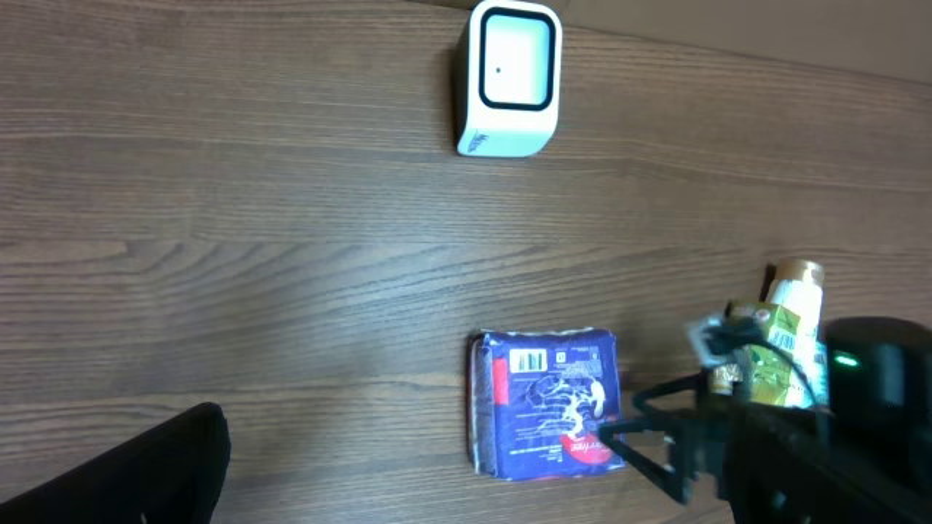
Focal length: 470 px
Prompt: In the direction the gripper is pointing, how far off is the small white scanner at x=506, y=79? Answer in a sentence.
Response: Looking down the gripper's axis, the fingertips are behind the small white scanner at x=506, y=79 by 38.1 cm.

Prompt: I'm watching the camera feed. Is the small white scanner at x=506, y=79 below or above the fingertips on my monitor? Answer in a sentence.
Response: The small white scanner at x=506, y=79 appears above the fingertips in the picture.

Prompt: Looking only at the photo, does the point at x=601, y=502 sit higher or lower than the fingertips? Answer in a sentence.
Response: The point at x=601, y=502 is lower in the photo.

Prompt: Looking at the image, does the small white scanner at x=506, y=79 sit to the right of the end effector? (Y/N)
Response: Y

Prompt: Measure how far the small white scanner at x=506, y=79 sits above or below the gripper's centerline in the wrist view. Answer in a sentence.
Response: The tool-frame vertical offset from the gripper line to the small white scanner at x=506, y=79 comes out to 3.4 cm up.

